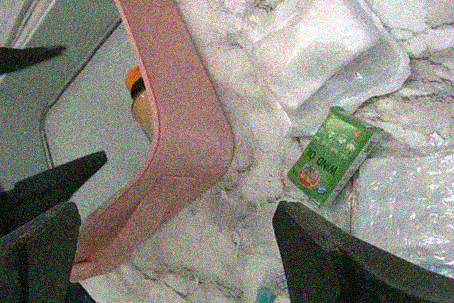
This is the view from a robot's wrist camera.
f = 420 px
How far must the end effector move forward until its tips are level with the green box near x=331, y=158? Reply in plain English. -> The approach-axis offset between the TCP and the green box near x=331, y=158 is 0.085 m.
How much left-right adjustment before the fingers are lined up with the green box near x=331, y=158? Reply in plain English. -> Compared with the fingertips, the green box near x=331, y=158 sits off to the side by 0.094 m right.
